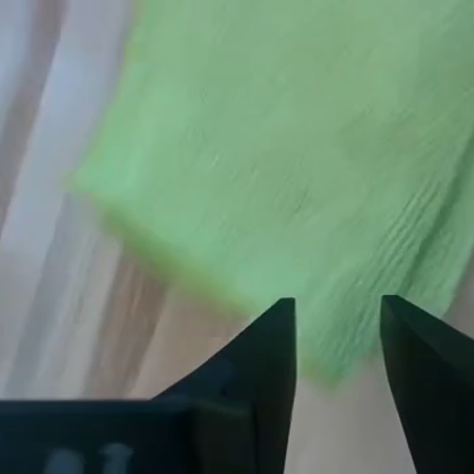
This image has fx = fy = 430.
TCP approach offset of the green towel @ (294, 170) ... 7.6cm.
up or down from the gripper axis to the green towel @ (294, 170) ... Up.
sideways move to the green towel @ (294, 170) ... 1.1cm left.
